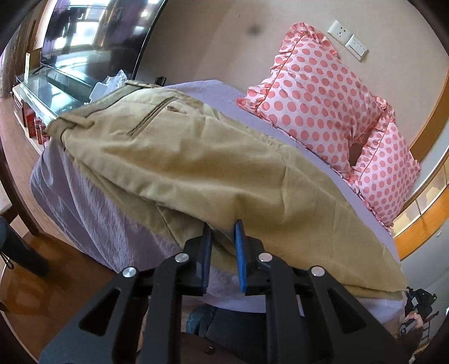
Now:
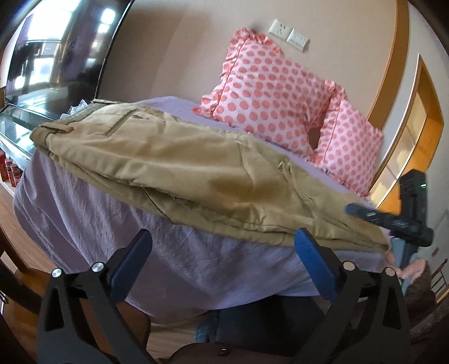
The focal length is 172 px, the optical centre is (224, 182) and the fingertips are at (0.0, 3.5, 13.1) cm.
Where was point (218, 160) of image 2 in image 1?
[256, 177]
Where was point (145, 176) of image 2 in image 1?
[172, 197]
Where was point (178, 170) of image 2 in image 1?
[210, 190]
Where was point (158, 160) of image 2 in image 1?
[189, 175]
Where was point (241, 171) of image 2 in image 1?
[276, 198]
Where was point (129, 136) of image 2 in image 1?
[159, 138]
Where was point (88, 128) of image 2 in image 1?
[112, 122]
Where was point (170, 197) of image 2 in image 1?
[194, 227]
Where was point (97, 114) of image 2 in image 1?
[126, 100]
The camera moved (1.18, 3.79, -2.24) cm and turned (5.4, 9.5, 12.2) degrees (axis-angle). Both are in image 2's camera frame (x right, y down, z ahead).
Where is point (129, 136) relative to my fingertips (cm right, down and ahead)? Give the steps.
Same point in image 1: (159, 138)
Lens distortion: too large to triangulate
Depth ≈ 14.8 cm
Right of the camera ≈ -9.4 cm
Down from the camera ≈ -4.6 cm
From the fingertips = (right, down, depth) − fingertips = (-9.4, -4.6, 14.8) − (0.0, 3.5, 13.1) = (-9.4, -8.1, 1.7) cm
Would the fingertips close on that exact spot? no
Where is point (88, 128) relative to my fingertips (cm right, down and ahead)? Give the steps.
Same point in image 1: (112, 122)
Lens distortion: too large to triangulate
Depth ≈ 13.3 cm
Right of the camera ≈ -14.4 cm
Down from the camera ≈ -5.8 cm
From the fingertips = (right, down, depth) − fingertips = (-14.4, -5.8, 13.3) − (0.0, 3.5, 13.1) = (-14.4, -9.3, 0.2) cm
Would the fingertips close on that exact spot? no
